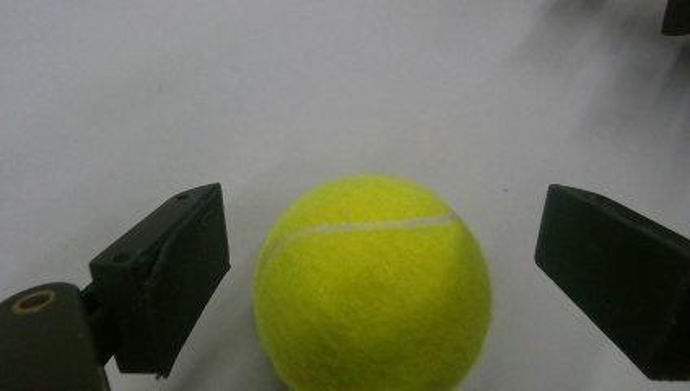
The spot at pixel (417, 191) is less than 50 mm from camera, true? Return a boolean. false
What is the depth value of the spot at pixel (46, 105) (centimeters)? 13.8 cm
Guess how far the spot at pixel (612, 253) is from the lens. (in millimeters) 77 mm
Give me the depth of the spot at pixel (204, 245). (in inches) 3.2 in
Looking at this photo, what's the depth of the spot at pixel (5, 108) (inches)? 5.3 in
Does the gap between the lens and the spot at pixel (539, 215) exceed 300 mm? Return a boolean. false
